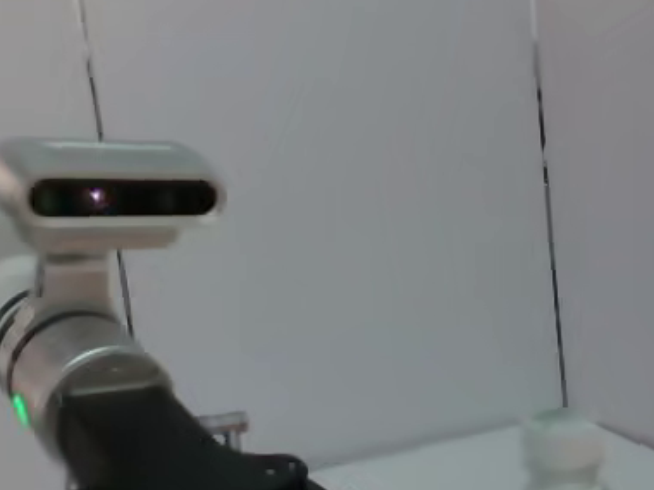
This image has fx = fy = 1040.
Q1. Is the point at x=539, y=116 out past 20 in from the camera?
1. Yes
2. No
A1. 1. Yes

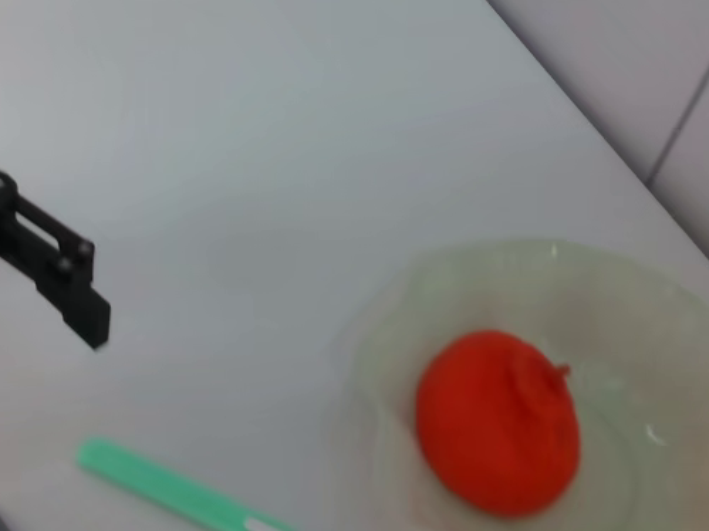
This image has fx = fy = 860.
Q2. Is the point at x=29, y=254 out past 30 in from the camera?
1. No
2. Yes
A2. 1. No

